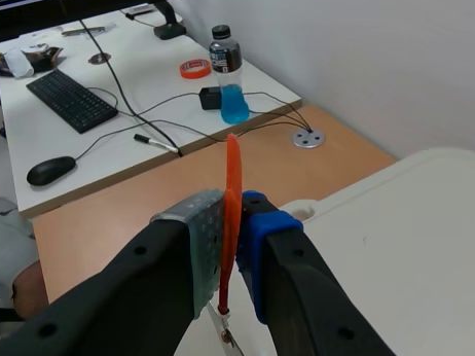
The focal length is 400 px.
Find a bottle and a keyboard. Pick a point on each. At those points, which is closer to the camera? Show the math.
Bottle: pixel (228, 76), depth ≈ 92.0 cm
Keyboard: pixel (74, 100), depth ≈ 111.9 cm
Comparison: 92.0 < 111.9
Closer: bottle
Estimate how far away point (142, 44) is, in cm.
140.6
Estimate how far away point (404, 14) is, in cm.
67.0
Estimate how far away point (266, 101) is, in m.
1.05
